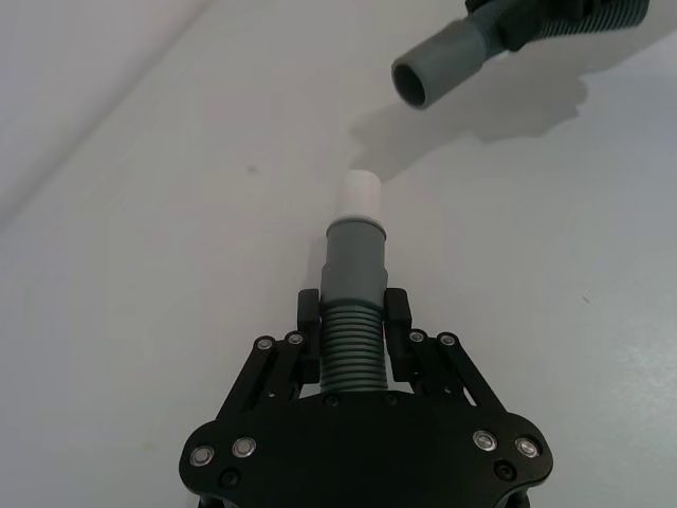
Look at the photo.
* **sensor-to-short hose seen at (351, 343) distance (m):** 0.142
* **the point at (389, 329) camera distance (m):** 0.146
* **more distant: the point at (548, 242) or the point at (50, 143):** point at (50, 143)
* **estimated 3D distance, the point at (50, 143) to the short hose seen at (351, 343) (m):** 0.255
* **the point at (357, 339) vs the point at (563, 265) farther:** point at (563, 265)
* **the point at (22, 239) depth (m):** 0.211
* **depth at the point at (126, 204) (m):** 0.223
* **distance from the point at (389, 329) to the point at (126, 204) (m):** 0.162
